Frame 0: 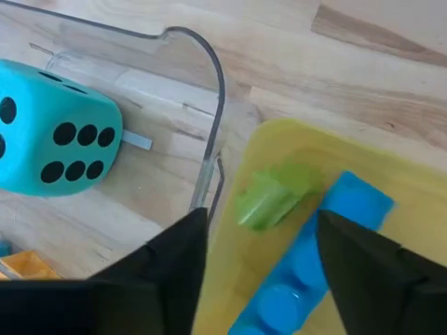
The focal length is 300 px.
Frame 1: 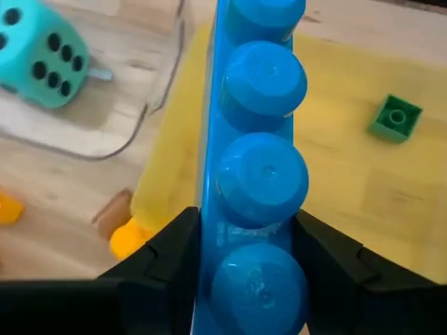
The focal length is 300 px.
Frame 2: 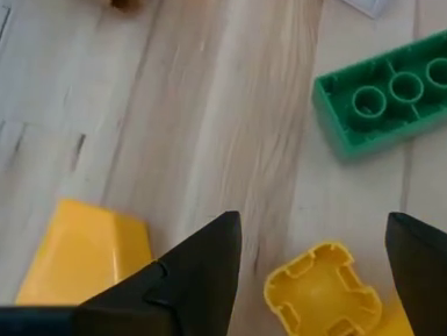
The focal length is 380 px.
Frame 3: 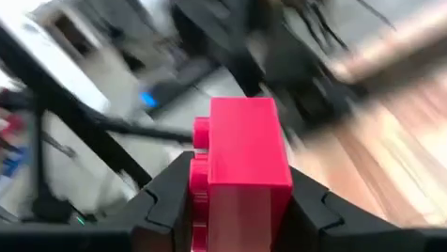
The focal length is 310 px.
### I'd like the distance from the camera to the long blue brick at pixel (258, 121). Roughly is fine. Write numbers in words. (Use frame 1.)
Nine centimetres

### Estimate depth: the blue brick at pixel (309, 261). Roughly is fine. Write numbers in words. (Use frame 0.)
Fifteen centimetres

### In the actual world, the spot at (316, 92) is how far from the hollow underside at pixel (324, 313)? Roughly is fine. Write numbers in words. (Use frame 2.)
Eight centimetres

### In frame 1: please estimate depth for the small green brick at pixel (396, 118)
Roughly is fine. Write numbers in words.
Twenty-seven centimetres

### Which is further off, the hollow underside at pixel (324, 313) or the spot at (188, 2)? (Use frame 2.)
The spot at (188, 2)

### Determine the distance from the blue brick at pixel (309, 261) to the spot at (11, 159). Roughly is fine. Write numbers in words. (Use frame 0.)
Nineteen centimetres

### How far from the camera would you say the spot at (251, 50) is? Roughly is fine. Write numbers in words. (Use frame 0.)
Twenty-two centimetres

